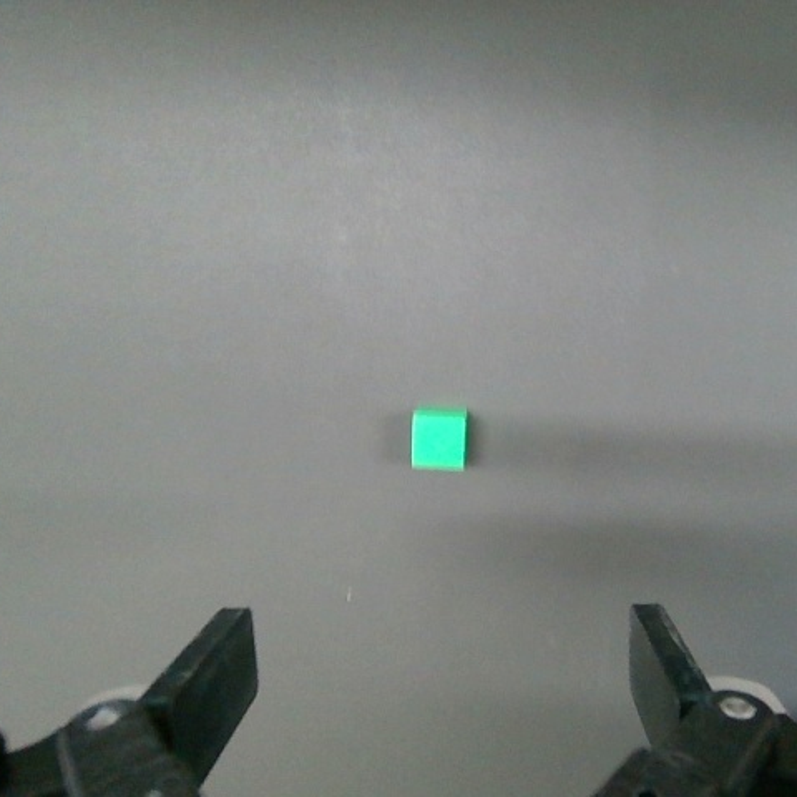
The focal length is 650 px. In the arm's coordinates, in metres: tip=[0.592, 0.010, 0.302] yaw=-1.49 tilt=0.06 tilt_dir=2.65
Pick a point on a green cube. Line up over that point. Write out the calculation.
Green cube: at (439, 439)
Where the gripper would land: (484, 435)
Gap right in the picture ≈ -0.030 m
Gap up in the picture ≈ 0.001 m
Picture right, in the arm's axes = (cos(yaw), sin(yaw)) = (cos(-1.49), sin(-1.49)) = (0.081, -0.997)
Picture up, in the arm's axes = (-sin(yaw), cos(yaw)) = (0.997, 0.081)
Move = gap right × picture right + gap up × picture up = -0.030 × (0.081, -0.997) + 0.001 × (0.997, 0.081) = (-0.001, 0.030) m
New position = tip + move = (0.592, 0.010) + (-0.001, 0.030) = (0.591, 0.040) m
Length of the move = √((-0.001)² + 0.030²) = 0.030 m
Already lined up (within 0.02 m)? 0.030 ≥ 0.02, so no
